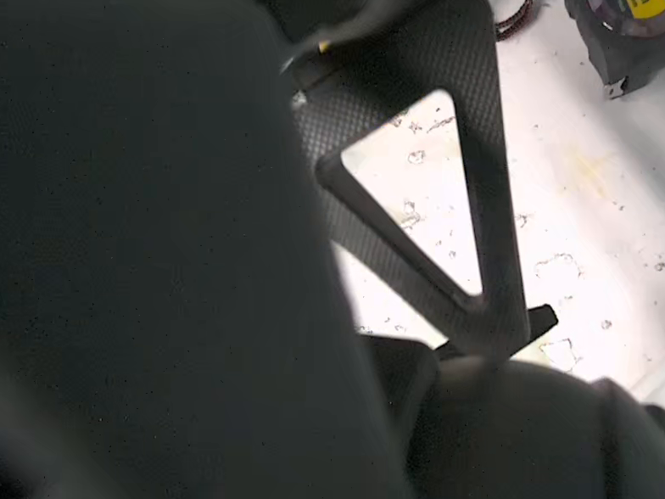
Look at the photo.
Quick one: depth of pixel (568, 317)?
25.1 cm.
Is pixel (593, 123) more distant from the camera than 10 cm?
Yes.
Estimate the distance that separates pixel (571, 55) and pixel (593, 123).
3.6 cm.
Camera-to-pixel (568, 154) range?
26.0 cm.
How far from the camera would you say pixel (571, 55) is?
26.5 cm.
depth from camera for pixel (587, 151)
25.6 cm.
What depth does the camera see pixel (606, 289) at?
24.5 cm.
